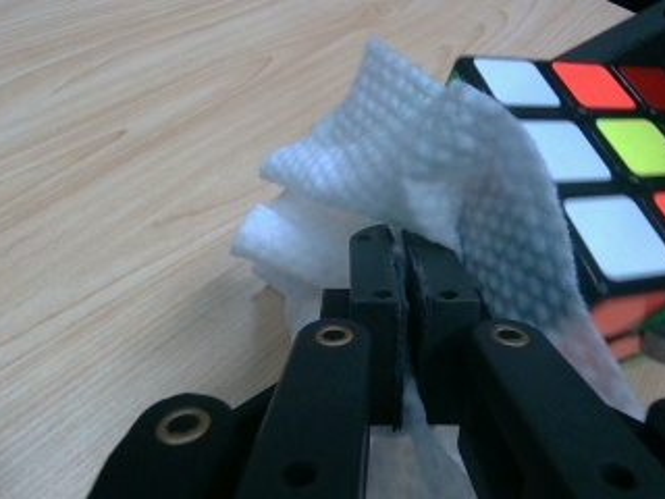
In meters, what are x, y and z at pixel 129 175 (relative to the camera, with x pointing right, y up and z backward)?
(-0.091, 0.033, -0.207)

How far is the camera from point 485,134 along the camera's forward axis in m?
0.071

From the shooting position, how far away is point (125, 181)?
0.673ft

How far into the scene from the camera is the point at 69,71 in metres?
0.246

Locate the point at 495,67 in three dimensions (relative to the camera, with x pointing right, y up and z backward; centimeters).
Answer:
(3.0, 3.4, -8.2)

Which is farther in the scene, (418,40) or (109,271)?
(418,40)

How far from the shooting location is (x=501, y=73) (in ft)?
0.268

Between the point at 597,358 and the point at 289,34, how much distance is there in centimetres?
28.1

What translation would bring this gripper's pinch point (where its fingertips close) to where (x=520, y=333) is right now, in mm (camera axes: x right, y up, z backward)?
(14, -5, 46)

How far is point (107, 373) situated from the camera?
15.5 centimetres

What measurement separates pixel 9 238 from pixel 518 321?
0.194 meters

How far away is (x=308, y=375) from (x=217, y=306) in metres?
0.118

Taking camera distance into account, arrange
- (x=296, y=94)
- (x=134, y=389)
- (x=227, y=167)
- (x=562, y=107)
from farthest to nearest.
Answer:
(x=296, y=94), (x=227, y=167), (x=134, y=389), (x=562, y=107)

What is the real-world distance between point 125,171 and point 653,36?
0.200m

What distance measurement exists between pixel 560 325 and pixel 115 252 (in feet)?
0.554

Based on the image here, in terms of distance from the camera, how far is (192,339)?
0.165m

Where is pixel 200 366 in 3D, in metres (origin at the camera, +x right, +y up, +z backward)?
(-0.046, -0.041, -0.159)

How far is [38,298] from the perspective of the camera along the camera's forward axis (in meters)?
0.169

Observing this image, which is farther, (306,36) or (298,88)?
(306,36)

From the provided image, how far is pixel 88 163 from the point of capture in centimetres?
21.0

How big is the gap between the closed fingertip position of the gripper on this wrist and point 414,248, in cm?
2.5

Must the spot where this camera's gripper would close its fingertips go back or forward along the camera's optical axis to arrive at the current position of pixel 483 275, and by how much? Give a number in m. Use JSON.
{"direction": "back", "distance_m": 0.033}

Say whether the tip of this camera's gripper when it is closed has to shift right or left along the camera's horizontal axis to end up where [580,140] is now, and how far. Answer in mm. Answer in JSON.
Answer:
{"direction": "right", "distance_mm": 30}

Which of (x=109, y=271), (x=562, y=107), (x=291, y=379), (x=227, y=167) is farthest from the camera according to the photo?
(x=227, y=167)

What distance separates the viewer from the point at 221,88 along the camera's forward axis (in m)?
0.250

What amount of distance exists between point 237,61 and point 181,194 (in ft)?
0.349

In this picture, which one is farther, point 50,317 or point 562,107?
point 50,317
